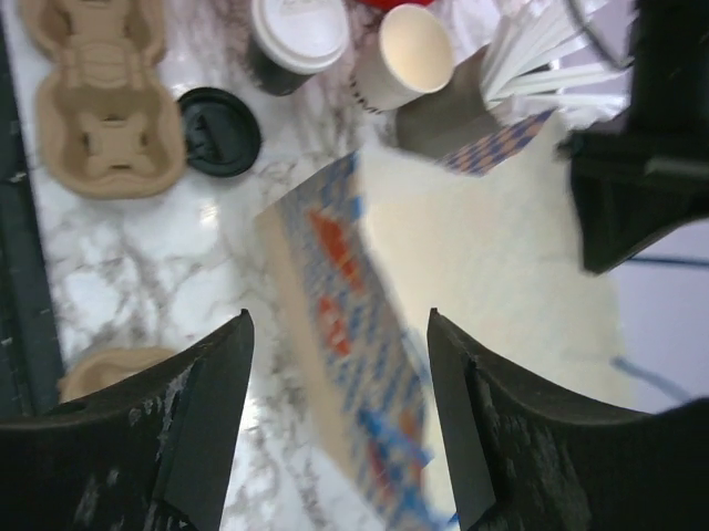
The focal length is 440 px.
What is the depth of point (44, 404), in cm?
38.1
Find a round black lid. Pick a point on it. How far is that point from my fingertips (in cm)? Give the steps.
Where the fingertips would meet: at (339, 325), depth ≈ 14.9 cm
Round black lid: at (223, 135), depth ≈ 44.8 cm
Ahead = object depth − fingertip depth = 44.8 − 14.9 = 29.9 cm
Right of the fingertips ≈ -13.3 cm
Down from the fingertips ≈ -15.7 cm
Distance = √(ahead² + right² + down²) = √(29.9² + (-13.3)² + (-15.7)²) = 36.3 cm
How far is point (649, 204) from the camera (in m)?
0.228
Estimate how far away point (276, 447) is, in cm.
46.9
